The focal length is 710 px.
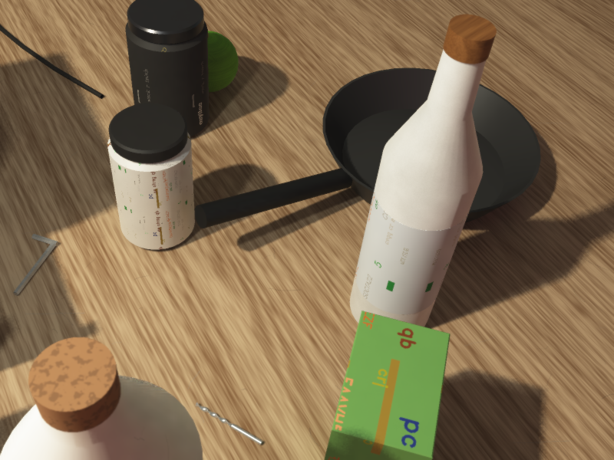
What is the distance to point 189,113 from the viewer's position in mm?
769

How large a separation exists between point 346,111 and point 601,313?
351 millimetres

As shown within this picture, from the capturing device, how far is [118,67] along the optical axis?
34.49 inches

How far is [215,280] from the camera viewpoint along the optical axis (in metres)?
0.671

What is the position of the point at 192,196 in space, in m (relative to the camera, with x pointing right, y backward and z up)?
(-0.109, -0.672, 0.032)

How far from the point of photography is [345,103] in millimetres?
819

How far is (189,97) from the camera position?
75.5cm

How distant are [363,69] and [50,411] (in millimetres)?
746

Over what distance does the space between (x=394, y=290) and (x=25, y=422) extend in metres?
0.360

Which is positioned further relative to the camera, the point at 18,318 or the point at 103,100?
the point at 103,100

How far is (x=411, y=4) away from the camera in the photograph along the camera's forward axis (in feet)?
3.406

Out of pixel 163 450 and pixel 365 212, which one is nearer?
pixel 163 450

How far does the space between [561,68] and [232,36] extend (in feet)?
1.467

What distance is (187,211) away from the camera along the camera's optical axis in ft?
2.202

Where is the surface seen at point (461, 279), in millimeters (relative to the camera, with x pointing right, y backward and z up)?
(153, -699, -49)

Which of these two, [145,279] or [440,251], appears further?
[145,279]

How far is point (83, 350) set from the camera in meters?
0.258

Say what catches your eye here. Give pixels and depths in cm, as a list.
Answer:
- bottle (425, 186): 50.4 cm
- box (390, 392): 43.4 cm
- hex key (39, 261): 66.2 cm
